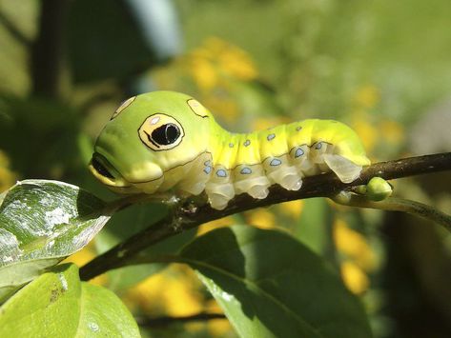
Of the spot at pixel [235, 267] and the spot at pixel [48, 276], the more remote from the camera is the spot at pixel [235, 267].
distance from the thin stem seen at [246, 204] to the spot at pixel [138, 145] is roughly 16 millimetres
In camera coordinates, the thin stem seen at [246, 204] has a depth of 134 millimetres.
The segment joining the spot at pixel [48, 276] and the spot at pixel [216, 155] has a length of 35 millimetres.
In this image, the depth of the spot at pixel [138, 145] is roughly 131 millimetres.
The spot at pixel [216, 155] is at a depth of 144 millimetres.
